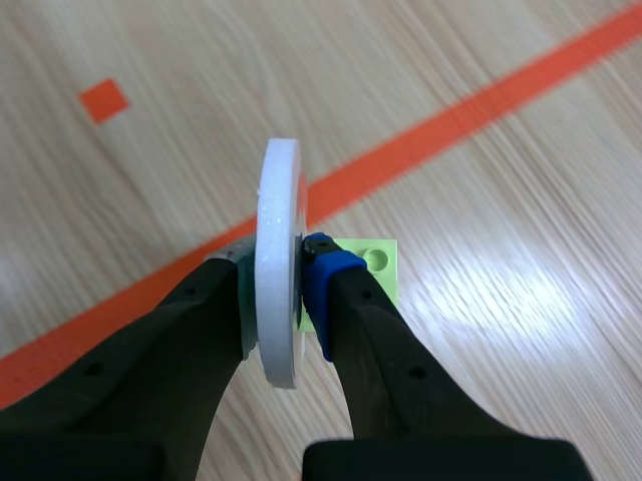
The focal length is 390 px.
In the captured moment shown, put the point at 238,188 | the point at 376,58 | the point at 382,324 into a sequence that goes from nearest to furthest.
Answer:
the point at 382,324, the point at 238,188, the point at 376,58

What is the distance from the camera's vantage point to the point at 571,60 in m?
0.228

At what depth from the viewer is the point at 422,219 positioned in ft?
0.663

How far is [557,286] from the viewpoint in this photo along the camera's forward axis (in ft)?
0.660

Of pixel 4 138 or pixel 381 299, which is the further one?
pixel 4 138

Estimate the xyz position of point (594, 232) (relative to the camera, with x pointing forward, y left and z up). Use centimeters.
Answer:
(20.8, -14.4, 0.3)

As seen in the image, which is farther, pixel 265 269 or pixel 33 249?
pixel 33 249

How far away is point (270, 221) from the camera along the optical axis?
90mm

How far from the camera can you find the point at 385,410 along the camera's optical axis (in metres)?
0.064

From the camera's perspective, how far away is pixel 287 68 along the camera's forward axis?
0.697 feet

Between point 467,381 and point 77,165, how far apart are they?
8.63 inches

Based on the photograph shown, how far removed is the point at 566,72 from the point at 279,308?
0.763 feet

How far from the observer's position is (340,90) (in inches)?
8.36

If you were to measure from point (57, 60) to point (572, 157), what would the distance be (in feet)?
0.926

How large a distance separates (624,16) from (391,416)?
296 mm

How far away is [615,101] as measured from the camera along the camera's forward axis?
0.225 metres

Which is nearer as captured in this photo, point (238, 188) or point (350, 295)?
point (350, 295)

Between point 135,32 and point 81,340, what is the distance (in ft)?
0.530

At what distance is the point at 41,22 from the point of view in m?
0.206

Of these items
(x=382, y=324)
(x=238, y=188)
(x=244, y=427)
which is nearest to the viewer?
(x=382, y=324)

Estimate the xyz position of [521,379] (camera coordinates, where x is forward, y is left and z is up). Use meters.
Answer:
(0.191, -0.095, -0.069)

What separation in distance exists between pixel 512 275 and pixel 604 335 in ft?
0.185

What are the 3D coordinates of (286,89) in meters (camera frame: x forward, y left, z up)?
(0.210, 0.022, 0.080)
